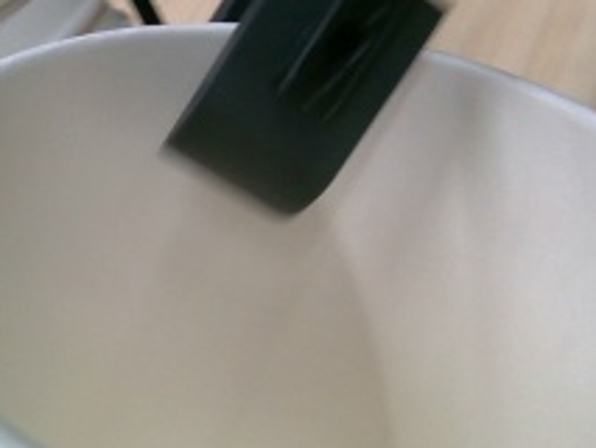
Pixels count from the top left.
Prompt: Checking: how far is the point at (96, 135) from my camera right now?
Response: about 3.4 inches

Prompt: Need to know if the point at (457, 43) is further from the camera than the point at (54, 340).
Response: yes

Prompt: Estimate depth: the point at (309, 166).
Response: about 3.7 inches

Prompt: I want to know how far the point at (401, 245) is from the camera.
Response: about 4.1 inches

Prompt: Q: distance between the point at (309, 166) and the point at (54, 340)?
Response: about 1.9 inches

Prompt: Tell me how far it is between the point at (96, 135) and the point at (488, 365).
Response: about 2.7 inches

Prompt: What's the distance to the point at (488, 365) from the camera position?
Response: about 3.8 inches

Prompt: From this vantage point, how far off is the point at (409, 222)?
Response: about 4.0 inches

